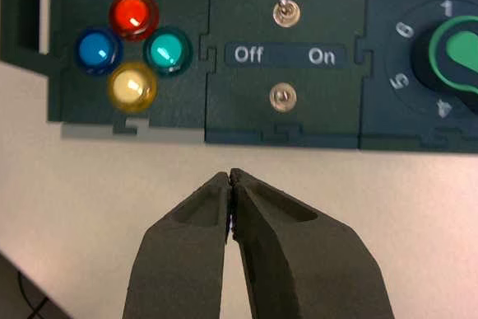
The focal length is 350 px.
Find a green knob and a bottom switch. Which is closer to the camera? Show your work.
Green knob: at (470, 59), depth ≈ 19.4 cm
Bottom switch: at (282, 97), depth ≈ 22.3 cm
Depths: 19.4 < 22.3
Closer: green knob
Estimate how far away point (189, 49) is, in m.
0.225
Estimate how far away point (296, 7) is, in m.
0.221
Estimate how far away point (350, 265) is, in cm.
7.1
